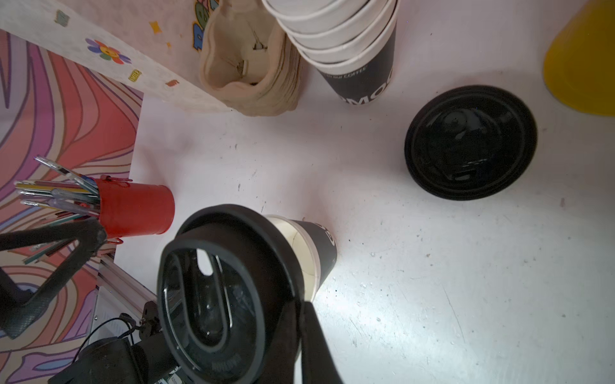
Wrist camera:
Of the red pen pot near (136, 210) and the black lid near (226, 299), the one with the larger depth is the red pen pot.
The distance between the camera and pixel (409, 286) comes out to 24 centimeters.
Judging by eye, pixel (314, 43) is 16 centimeters from the camera.
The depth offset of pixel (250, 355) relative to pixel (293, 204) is -21 centimeters.
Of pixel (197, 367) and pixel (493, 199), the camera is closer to pixel (197, 367).
